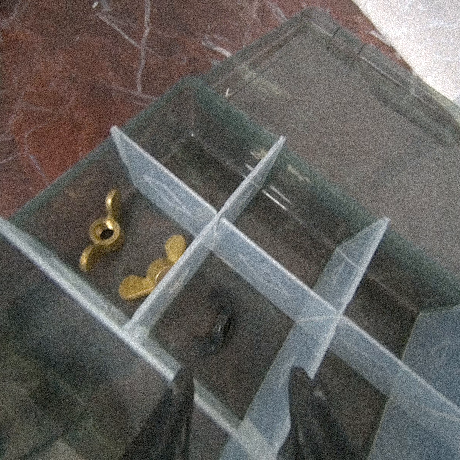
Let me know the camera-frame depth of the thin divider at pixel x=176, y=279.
approx. 5.0 inches
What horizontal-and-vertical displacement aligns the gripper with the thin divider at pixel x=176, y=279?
left: 1.1 inches; up: 0.5 inches
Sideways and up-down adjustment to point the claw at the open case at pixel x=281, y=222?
right: 1.4 inches; up: 0.2 inches
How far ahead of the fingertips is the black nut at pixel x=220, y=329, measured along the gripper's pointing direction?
approx. 2.2 inches
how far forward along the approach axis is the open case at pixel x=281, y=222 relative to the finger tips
approx. 4.6 inches
